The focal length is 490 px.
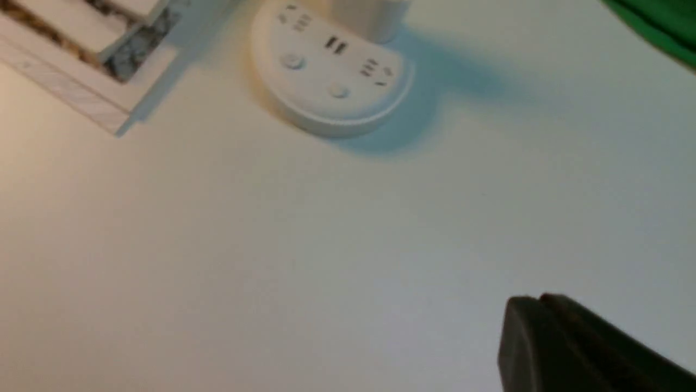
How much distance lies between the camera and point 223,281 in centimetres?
35.9

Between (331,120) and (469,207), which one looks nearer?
(331,120)

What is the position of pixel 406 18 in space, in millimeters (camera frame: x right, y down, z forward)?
(44, -169, 449)

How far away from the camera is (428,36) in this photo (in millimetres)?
449

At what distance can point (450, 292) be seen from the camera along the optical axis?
390 millimetres

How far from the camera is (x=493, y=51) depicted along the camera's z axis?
1.502ft

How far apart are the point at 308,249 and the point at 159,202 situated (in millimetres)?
114

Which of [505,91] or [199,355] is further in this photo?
[505,91]

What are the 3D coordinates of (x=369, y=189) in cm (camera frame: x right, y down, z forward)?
(0.9, -1.2, 39.9)

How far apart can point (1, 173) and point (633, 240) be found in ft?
1.649

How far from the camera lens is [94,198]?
0.357 m

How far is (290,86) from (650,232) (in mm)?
337

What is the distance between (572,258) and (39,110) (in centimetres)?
43.5

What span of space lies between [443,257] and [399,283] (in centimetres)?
4.3

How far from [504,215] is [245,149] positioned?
0.721ft

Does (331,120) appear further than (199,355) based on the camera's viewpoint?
Yes

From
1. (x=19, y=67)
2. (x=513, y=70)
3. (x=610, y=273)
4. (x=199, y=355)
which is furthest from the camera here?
(x=513, y=70)

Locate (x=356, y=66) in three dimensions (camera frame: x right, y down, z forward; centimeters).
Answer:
(-0.1, -11.1, 39.3)

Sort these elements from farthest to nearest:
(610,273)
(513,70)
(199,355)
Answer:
(513,70), (610,273), (199,355)

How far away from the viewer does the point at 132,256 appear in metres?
0.352

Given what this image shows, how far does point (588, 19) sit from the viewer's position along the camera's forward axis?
0.489m

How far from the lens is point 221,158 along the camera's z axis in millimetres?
382

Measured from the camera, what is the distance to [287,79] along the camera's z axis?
0.380m
